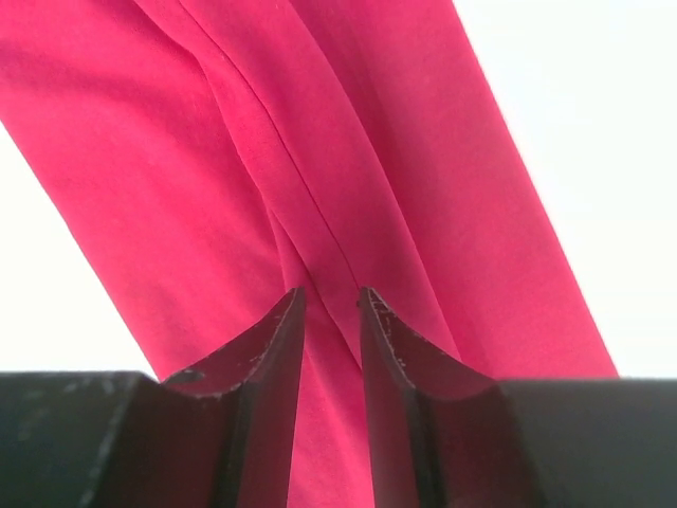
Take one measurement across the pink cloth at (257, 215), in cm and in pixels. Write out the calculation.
True span ≈ 18.1 cm
Endpoints: (110, 294), (489, 92)
Span in pixels = √((489 − 110)² + (294 − 92)²) = 429 px
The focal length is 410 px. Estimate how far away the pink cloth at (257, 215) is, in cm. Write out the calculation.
Depth = focal length × true span ÷ span in pixels = 410 × 18.1 ÷ 429 = 17.3 cm
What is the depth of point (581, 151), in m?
0.17
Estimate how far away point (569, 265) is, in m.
0.18
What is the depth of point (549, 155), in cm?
16.7
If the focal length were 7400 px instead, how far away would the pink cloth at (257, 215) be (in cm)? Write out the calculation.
Depth = focal length × true span ÷ span in pixels = 7400 × 18.1 ÷ 429 = 312.2 cm
